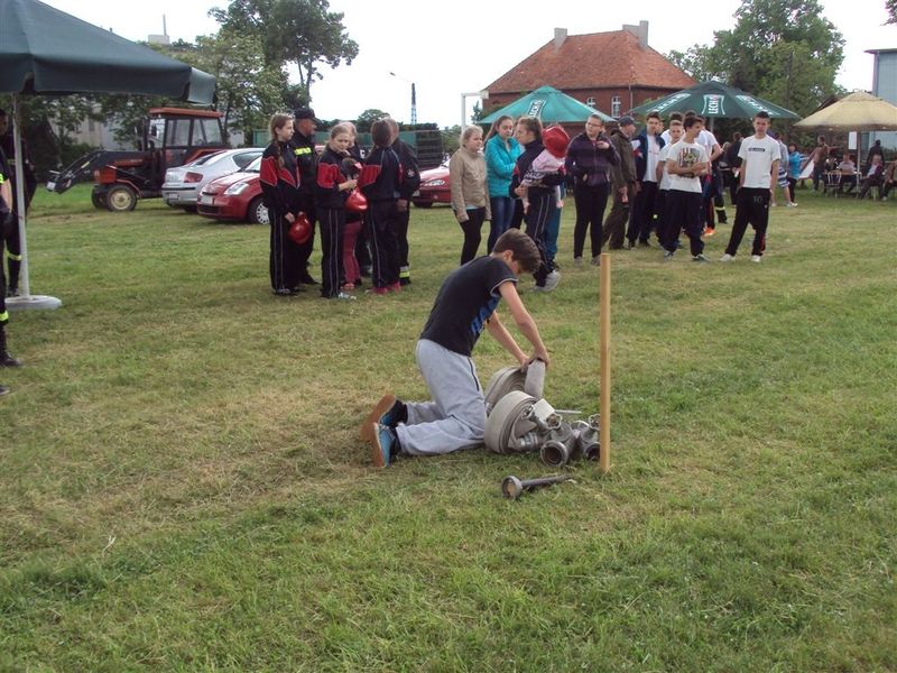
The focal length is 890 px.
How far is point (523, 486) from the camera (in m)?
4.176
